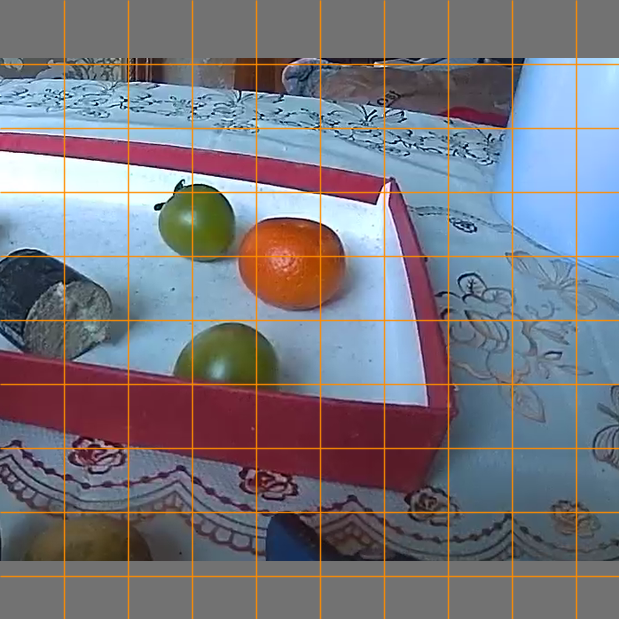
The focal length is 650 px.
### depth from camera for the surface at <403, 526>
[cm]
18.9 cm

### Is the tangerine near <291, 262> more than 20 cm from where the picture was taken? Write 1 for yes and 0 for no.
1

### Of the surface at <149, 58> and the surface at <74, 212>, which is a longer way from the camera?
The surface at <149, 58>

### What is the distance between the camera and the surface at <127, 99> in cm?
55.4 cm

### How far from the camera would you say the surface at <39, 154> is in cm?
33.4 cm

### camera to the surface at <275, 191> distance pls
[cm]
34.3 cm

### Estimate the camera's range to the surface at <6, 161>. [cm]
33.4 cm

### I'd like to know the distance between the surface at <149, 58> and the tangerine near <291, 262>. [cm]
93.4 cm

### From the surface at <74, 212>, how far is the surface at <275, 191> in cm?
10.5 cm

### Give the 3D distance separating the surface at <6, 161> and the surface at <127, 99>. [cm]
24.4 cm

